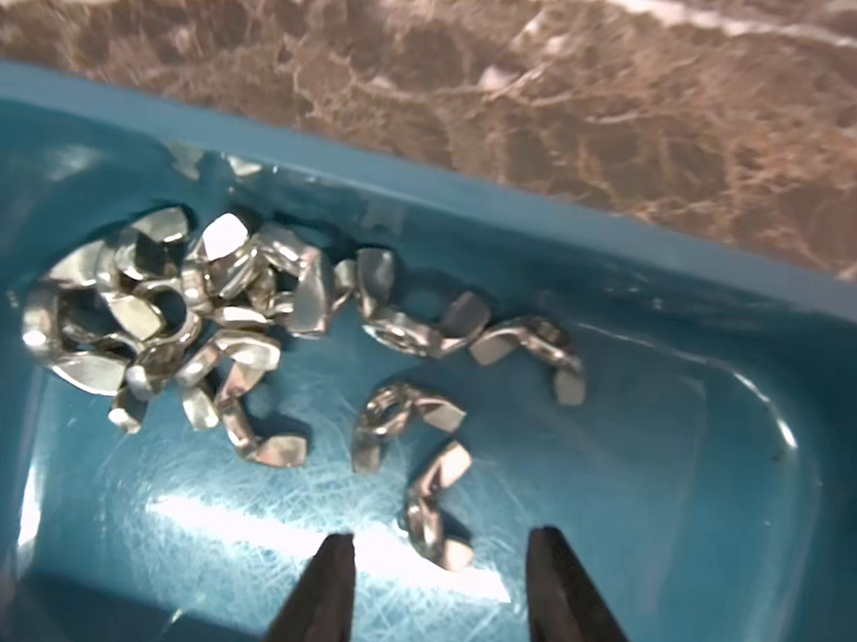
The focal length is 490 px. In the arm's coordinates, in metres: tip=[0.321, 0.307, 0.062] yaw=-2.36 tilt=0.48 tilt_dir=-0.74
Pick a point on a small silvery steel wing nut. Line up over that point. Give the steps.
Small silvery steel wing nut: at (130, 407)
Where the gripper would land: (438, 478)
Gap right in the picture ≈ -0.084 m
Gap up in the picture ≈ 0.019 m
Picture right, in the arm's axes = (cos(yaw), sin(yaw)) = (cos(-2.36), sin(-2.36)) = (-0.710, -0.704)
Picture up, in the arm's axes = (-sin(yaw), cos(yaw)) = (0.704, -0.710)
Move = gap right * picture right + gap up * picture up = -0.084 * (-0.710, -0.704) + 0.019 * (0.704, -0.710) = (0.073, 0.046) m
New position = tip + move = (0.321, 0.307) + (0.073, 0.046) = (0.394, 0.353) m
Length of the move = sqrt(0.073^2 + 0.046^2) = 0.086 m
Lined up before the move (within 0.02 m)? 0.086 >= 0.02, so no
